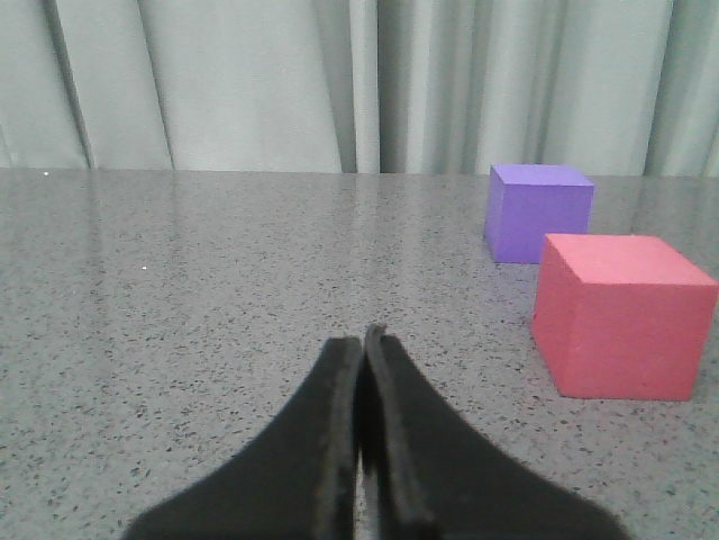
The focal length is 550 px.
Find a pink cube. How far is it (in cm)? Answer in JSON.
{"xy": [625, 308], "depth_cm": 23.7}
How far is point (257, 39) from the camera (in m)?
0.593
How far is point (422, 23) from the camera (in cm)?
60.0
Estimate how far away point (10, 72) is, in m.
0.593
